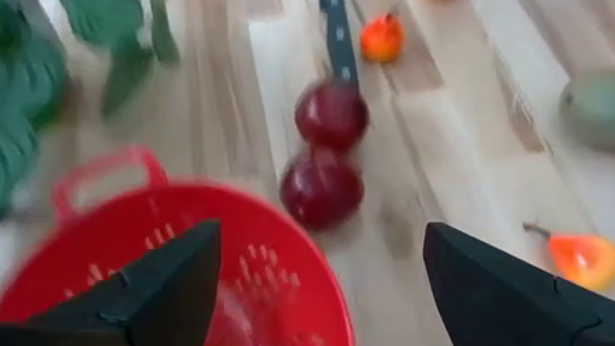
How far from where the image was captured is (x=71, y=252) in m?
0.192

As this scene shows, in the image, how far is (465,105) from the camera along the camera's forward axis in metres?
0.303

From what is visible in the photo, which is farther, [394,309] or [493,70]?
[493,70]

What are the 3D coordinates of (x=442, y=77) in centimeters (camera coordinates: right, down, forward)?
(10.0, -7.1, 31.6)

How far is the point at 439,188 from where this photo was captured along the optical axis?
272 millimetres

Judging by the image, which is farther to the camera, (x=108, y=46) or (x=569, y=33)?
(x=569, y=33)

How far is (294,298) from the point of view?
7.94 inches

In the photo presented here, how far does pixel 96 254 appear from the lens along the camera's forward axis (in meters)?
0.201

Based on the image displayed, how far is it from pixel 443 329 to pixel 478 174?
0.103m

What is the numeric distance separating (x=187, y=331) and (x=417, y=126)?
245 mm

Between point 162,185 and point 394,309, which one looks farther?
point 394,309

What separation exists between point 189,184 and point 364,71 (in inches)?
7.04

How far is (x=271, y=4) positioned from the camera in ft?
1.178

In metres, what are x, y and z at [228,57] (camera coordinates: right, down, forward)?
(-0.063, -0.091, 0.330)

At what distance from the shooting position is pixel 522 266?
81 mm

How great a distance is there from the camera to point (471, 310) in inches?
3.39

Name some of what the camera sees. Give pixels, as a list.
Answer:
- red perforated plastic colander [223,288]

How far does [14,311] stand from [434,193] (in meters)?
0.233
